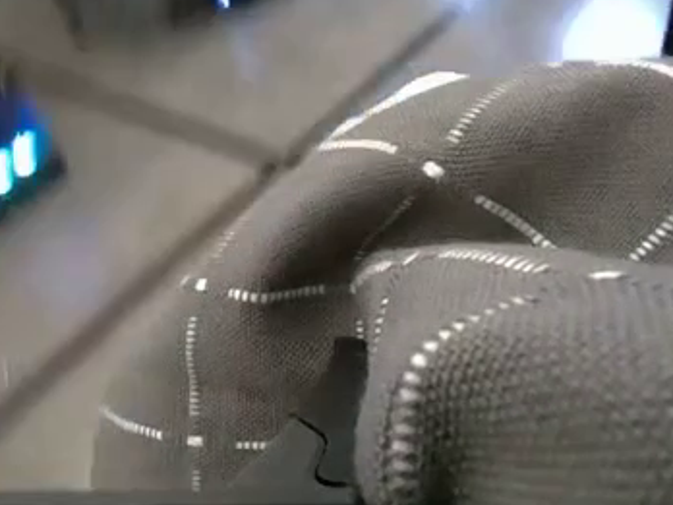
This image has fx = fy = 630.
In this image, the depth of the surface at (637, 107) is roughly 102 millimetres.
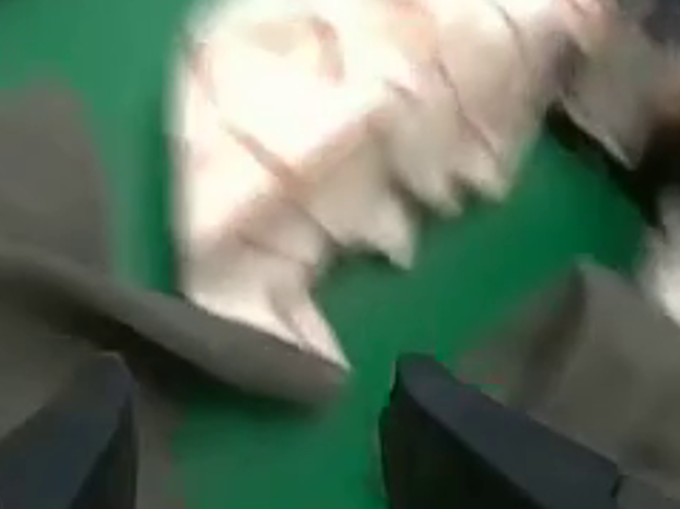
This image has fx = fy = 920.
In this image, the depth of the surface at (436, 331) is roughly 487 millimetres.
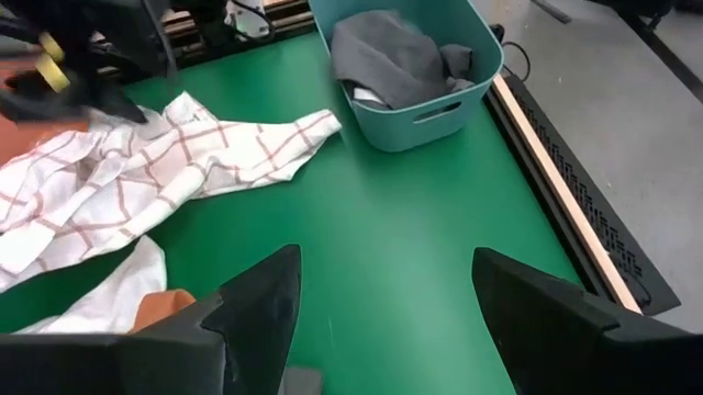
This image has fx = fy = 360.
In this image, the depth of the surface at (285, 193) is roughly 498 millimetres.
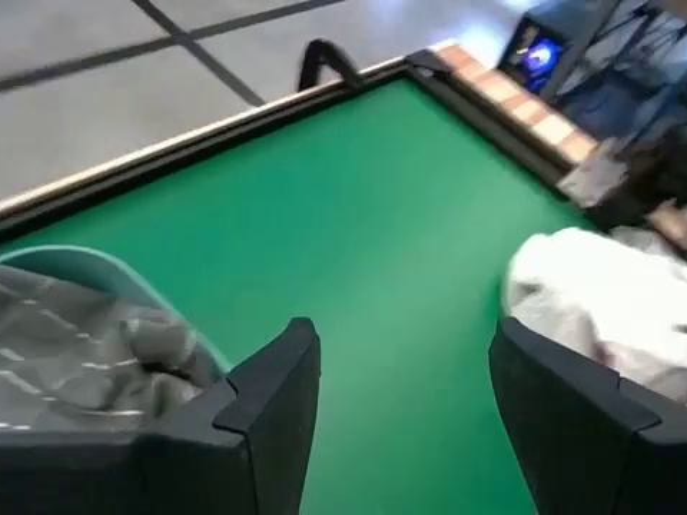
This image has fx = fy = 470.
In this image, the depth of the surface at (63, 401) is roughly 236 millimetres.
